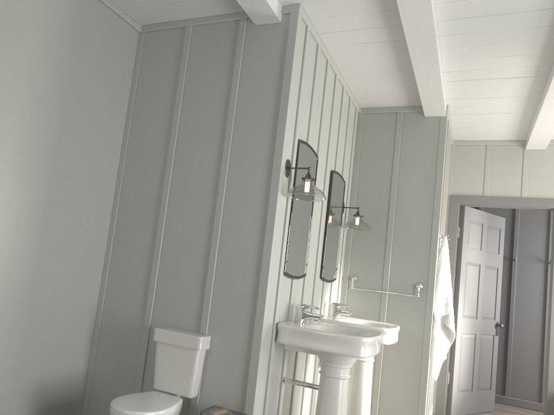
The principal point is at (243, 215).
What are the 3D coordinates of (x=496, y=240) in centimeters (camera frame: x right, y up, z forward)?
(278, -28, 524)

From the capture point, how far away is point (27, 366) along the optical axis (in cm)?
267

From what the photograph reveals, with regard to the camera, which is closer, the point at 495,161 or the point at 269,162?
the point at 269,162

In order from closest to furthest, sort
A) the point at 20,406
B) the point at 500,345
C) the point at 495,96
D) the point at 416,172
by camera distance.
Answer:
the point at 20,406 < the point at 495,96 < the point at 416,172 < the point at 500,345

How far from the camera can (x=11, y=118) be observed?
2.48 m

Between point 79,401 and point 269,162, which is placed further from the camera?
point 79,401

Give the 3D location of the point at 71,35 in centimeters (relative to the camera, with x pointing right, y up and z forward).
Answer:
(-101, 105, 281)

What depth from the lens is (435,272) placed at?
12.9 ft

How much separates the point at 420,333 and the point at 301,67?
239 centimetres

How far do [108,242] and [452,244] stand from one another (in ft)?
11.3

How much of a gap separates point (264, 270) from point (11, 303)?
1.37 meters

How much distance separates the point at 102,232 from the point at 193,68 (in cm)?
122

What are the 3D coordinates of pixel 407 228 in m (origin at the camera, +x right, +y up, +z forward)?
(1.40, -0.11, 4.09)

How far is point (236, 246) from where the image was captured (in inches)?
110

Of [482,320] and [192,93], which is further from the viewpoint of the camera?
[482,320]

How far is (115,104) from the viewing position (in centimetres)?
318

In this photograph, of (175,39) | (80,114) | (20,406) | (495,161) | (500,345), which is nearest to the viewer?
(20,406)

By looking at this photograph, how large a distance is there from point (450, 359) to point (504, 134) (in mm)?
2271

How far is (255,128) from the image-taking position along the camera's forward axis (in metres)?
2.85

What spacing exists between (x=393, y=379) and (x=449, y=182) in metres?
2.16

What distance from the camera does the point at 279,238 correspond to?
2801mm

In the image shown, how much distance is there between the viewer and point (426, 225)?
4.03 m

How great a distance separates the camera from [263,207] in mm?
2749
